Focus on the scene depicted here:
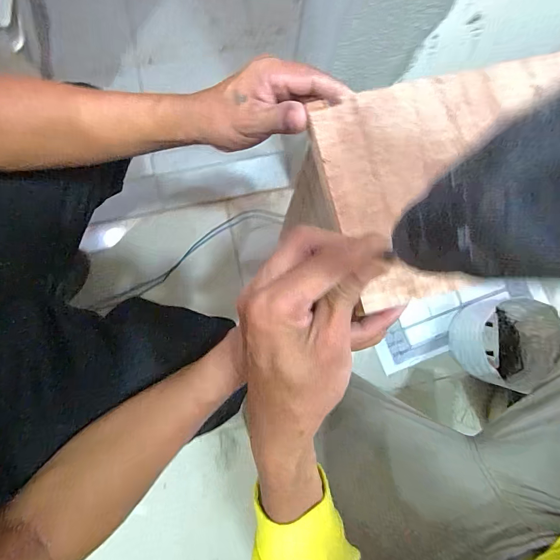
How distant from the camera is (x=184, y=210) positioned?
2.596 feet

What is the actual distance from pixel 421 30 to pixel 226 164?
0.48 meters

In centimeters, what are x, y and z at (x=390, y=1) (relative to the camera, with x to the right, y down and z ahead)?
(10.8, -27.3, 33.1)

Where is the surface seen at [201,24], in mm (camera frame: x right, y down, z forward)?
(-225, -729, 939)

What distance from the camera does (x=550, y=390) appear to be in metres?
0.48

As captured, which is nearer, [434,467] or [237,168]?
[434,467]

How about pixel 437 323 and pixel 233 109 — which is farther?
pixel 437 323

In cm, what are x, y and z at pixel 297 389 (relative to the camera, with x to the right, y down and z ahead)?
(1.0, 6.6, 21.6)

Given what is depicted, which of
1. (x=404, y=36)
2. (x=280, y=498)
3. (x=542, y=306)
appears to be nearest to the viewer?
(x=280, y=498)

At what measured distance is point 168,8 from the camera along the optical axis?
923 mm

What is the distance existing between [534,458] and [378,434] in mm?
188

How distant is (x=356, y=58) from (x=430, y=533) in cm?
57.2

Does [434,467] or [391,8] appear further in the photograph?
[434,467]

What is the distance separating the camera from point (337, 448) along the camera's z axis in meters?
0.53

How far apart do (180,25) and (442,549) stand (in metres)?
1.25

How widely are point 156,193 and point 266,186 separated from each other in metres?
0.25

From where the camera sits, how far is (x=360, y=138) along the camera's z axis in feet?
0.88

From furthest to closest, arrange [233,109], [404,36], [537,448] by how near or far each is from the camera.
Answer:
[537,448] > [404,36] > [233,109]

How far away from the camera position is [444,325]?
809 mm

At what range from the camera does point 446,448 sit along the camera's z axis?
1.635ft

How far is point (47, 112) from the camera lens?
30.8cm

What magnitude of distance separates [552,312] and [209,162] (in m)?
0.76

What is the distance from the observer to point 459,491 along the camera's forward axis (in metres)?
0.46
